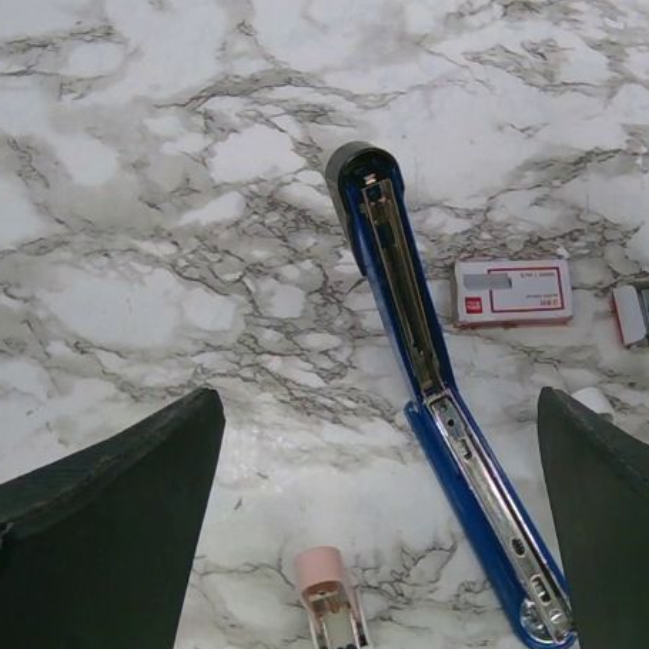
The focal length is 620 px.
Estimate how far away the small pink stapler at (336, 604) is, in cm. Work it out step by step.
Physical size ≈ 2.4 cm
Edge pixels: (306, 614), (357, 599)
Size in the image = sqrt((357 - 306)^2 + (614 - 599)^2) = 53 px
Distance = focal length * physical size / size in the image = 620 * 2.4 / 53 = 28.1 cm
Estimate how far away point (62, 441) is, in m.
0.337
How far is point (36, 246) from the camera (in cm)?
36.3
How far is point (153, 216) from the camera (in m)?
0.373
